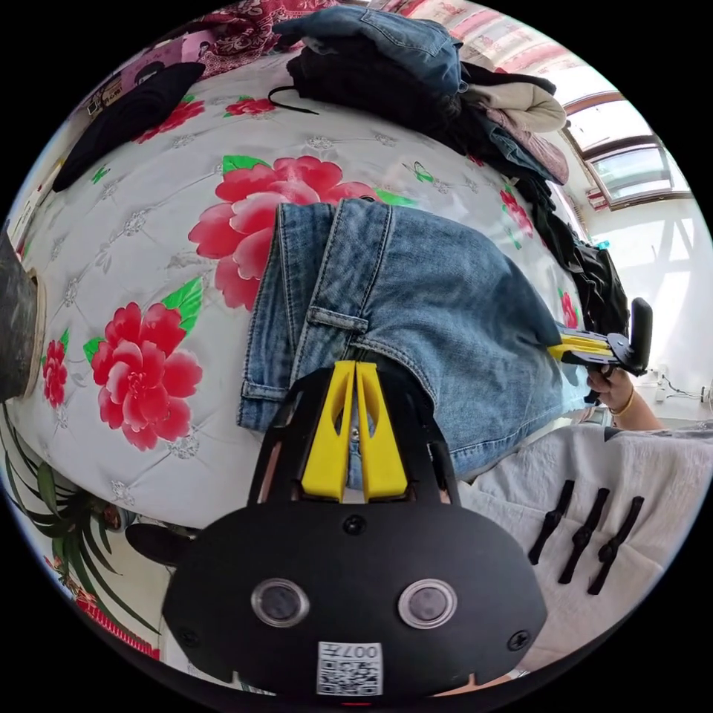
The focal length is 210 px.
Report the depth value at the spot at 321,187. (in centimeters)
About 18.0 centimeters.
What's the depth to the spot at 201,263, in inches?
About 5.6 inches.
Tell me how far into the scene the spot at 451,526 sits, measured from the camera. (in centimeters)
About 4.4 centimeters.
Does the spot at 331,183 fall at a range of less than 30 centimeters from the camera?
Yes.
